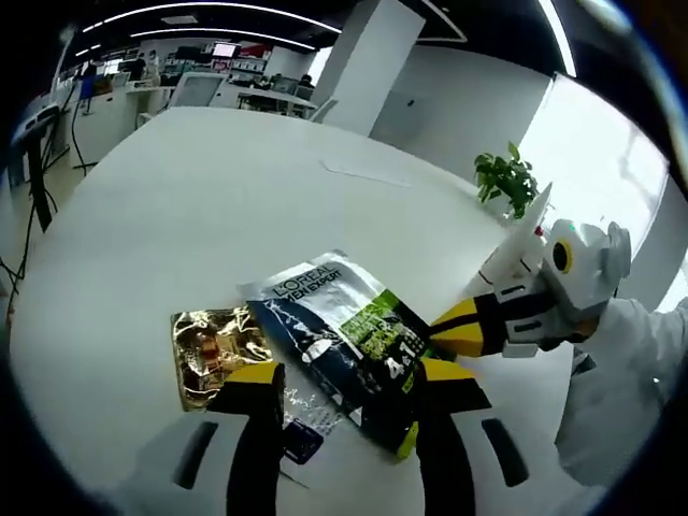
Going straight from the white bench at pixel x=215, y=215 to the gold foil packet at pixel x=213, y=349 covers 14.4 centimeters.
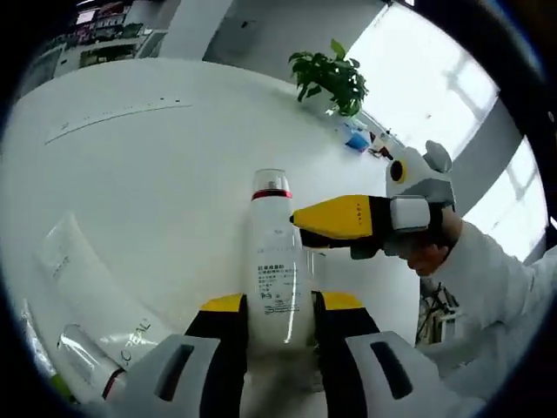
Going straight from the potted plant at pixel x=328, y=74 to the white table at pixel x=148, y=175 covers 71.1 centimeters.
